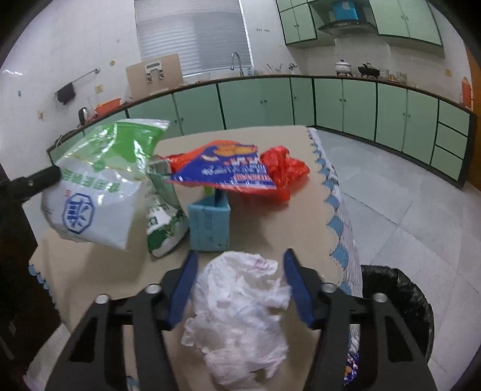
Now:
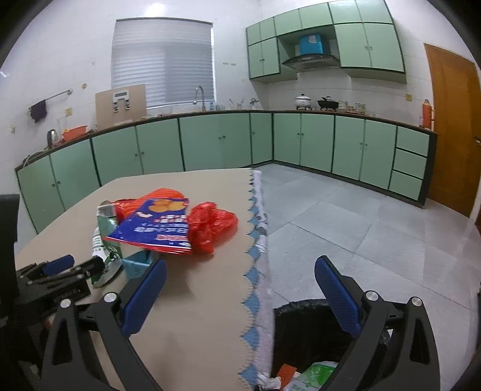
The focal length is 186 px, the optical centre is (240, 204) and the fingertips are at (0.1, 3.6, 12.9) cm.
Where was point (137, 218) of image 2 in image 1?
[202, 162]
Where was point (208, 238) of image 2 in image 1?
[284, 184]
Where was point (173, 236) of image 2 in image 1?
[253, 175]
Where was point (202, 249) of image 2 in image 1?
[279, 195]
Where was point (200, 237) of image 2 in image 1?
[277, 182]
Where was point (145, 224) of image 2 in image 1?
[213, 167]
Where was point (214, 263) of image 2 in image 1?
[290, 213]
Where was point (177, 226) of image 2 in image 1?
[253, 167]
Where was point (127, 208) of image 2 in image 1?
[181, 160]
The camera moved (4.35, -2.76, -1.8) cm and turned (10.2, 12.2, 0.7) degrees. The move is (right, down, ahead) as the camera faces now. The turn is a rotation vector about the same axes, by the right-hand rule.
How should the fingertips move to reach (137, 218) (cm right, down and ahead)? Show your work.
Match in image 1: (202, 162)
Lens distortion: too large to triangulate
Depth ≈ 19.5 cm
Right of the camera ≈ -12.2 cm
Down from the camera ≈ 1.7 cm
From the fingertips = (right, down, depth) − fingertips = (-12.2, 1.7, 19.5) − (0.1, 3.6, 12.9) = (-12.3, -1.9, 6.6) cm
Would closing now pinch that exact spot? no
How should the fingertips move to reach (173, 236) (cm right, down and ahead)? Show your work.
Match in image 1: (253, 175)
Lens distortion: too large to triangulate
Depth ≈ 17.2 cm
Right of the camera ≈ -6.5 cm
Down from the camera ≈ 3.1 cm
From the fingertips = (right, down, depth) − fingertips = (-6.5, 3.1, 17.2) − (0.1, 3.6, 12.9) = (-6.6, -0.5, 4.3) cm
Would closing now pinch that exact spot? no
